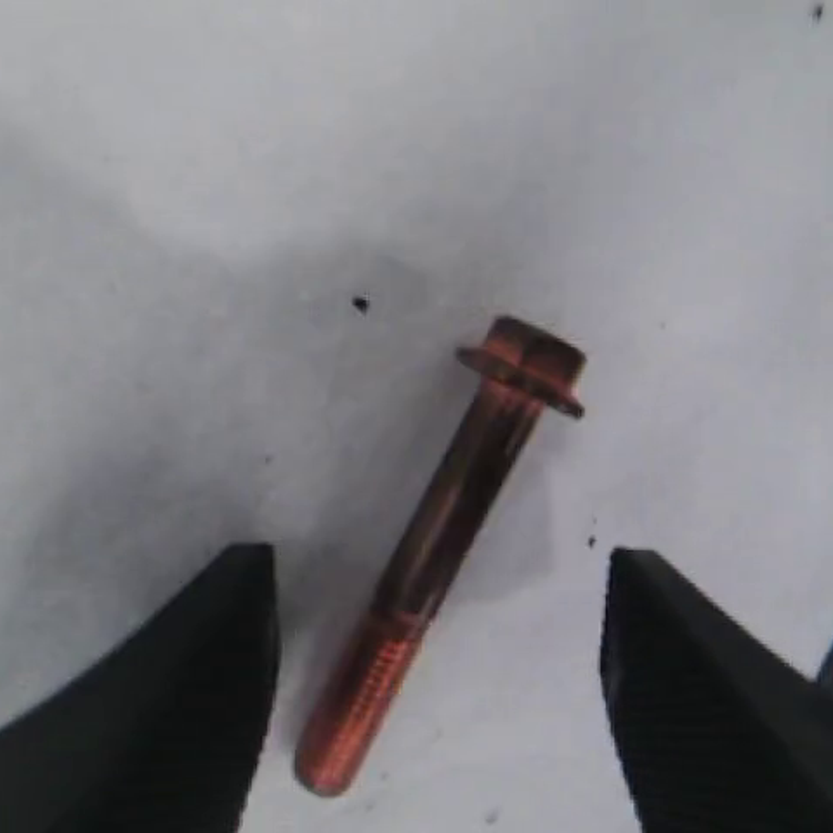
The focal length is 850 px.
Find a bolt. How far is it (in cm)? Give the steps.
Pixel: (450, 537)
Endpoints: (296, 738), (550, 334)
Size in pixels = √((550 − 296)² + (738 − 334)²) = 477 px
Physical size ≈ 6.9 cm
Distance from the camera = focal length × physical size / size in pixels = 850 × 6.9 / 477 = 12.3 cm
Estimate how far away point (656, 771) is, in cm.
9.7
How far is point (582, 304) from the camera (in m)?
0.132
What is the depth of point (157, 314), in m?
0.107
